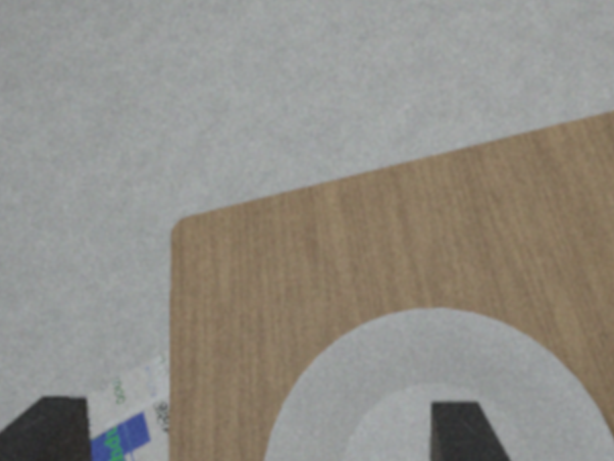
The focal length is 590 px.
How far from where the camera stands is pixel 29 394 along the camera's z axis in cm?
128.0

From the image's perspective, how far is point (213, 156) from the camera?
1404mm

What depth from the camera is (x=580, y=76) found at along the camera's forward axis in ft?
3.97

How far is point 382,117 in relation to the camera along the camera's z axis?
1.31 m

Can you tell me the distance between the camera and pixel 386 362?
1.382 feet

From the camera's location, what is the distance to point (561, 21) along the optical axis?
1280mm

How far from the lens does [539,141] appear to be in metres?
0.47
